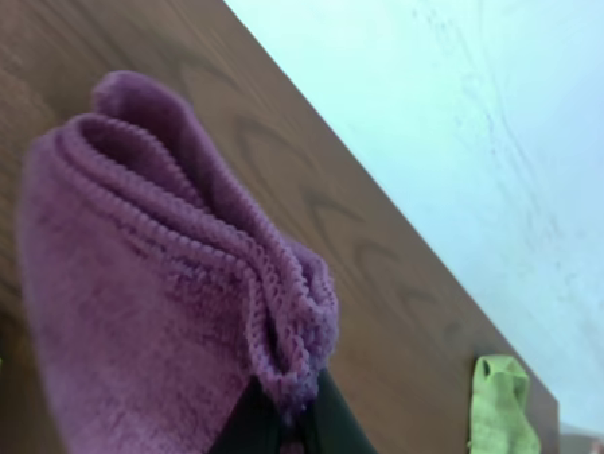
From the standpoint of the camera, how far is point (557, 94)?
45.5cm

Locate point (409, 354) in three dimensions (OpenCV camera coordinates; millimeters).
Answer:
(135, 161, 557)

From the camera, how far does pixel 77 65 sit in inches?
11.61

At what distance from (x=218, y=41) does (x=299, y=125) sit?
0.119 meters

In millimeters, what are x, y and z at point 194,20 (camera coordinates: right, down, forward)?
(-96, -183, 382)

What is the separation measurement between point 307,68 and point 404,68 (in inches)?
4.01

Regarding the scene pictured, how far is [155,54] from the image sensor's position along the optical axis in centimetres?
34.5

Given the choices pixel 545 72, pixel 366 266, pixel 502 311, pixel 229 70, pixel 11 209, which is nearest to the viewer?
pixel 11 209

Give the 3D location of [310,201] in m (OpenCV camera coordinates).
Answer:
(0.008, -0.027, 0.460)

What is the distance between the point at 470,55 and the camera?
17.33 inches

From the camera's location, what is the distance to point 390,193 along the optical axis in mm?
608

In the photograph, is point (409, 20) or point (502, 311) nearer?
point (409, 20)

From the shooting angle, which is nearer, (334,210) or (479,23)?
(479,23)

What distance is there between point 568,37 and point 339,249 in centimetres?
29.5

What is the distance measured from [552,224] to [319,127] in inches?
13.73

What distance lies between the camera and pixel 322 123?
499 mm

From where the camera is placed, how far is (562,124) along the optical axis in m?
0.479

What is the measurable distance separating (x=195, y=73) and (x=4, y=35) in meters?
0.145

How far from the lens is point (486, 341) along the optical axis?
742 mm

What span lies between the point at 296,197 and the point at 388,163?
0.576 ft

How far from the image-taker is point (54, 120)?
10.93 inches

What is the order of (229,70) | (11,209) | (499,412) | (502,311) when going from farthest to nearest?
(502,311) → (499,412) → (229,70) → (11,209)

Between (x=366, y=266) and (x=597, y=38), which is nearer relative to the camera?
(x=597, y=38)
